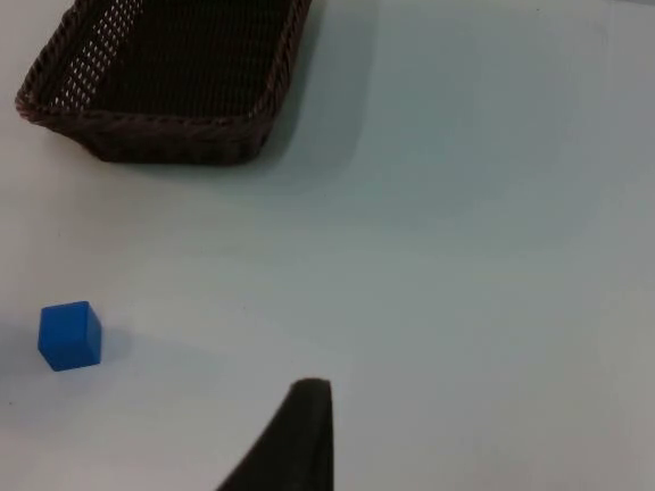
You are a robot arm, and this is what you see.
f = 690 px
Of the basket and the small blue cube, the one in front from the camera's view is the small blue cube.
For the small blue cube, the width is 3.8 centimetres.
